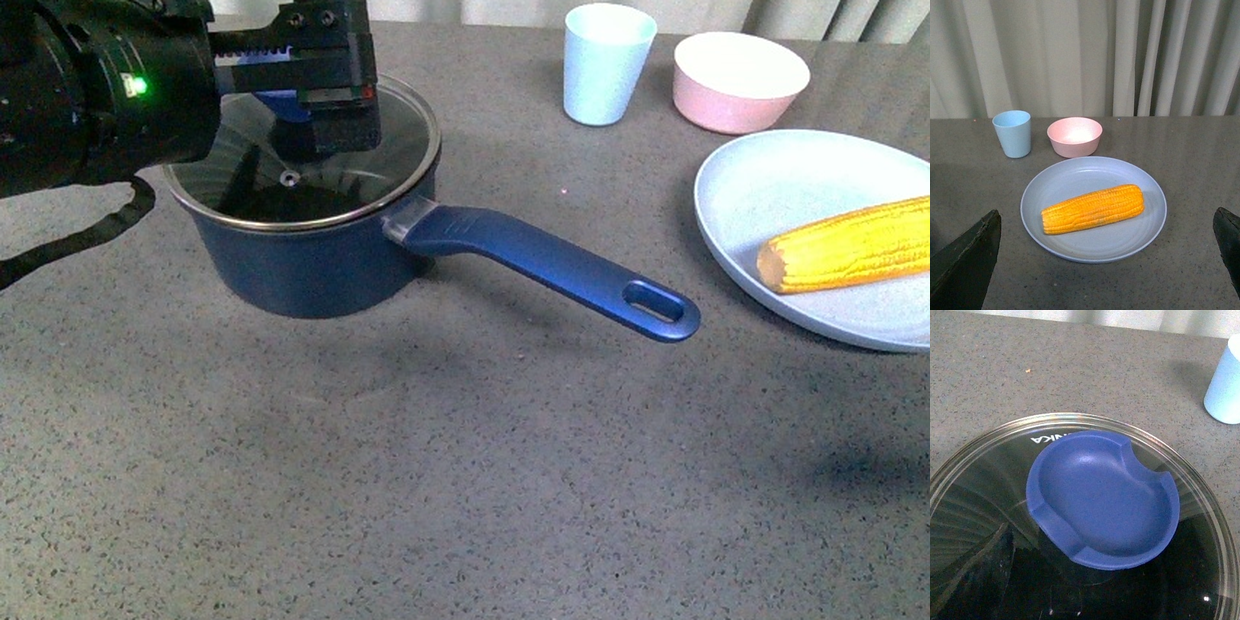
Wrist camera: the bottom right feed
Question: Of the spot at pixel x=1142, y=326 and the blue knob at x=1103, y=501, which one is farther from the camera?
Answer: spot at pixel x=1142, y=326

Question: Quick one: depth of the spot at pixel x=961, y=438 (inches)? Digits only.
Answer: 11.3

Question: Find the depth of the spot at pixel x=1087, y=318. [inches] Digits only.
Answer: 18.0

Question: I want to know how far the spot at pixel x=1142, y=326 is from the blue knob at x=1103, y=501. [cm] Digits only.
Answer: 42.6

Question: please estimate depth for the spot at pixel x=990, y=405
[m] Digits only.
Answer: 0.318

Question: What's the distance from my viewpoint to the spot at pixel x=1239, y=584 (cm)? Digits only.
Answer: 14.8

